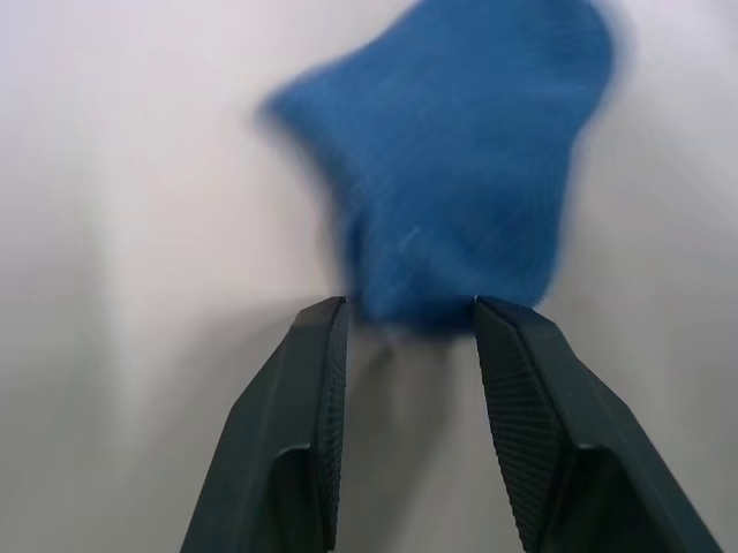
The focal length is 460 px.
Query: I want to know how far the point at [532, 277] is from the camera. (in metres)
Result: About 0.112 m.
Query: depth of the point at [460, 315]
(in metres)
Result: About 0.105 m.
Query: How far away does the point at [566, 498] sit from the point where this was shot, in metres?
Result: About 0.063 m.
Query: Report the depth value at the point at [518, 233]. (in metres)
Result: About 0.115 m.
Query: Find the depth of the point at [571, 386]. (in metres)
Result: About 0.066 m.
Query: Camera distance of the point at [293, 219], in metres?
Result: About 0.107 m.
